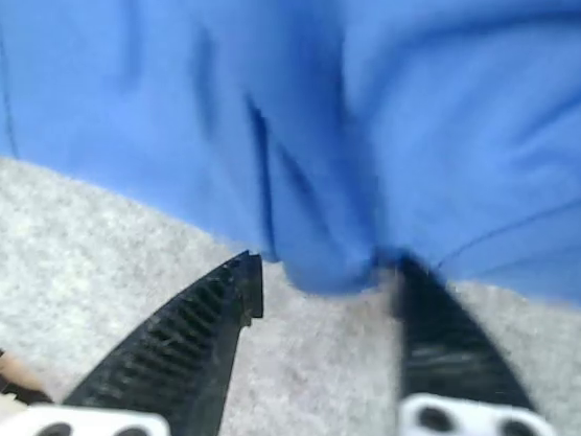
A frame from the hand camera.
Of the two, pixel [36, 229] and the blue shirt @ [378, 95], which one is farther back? Pixel [36, 229].
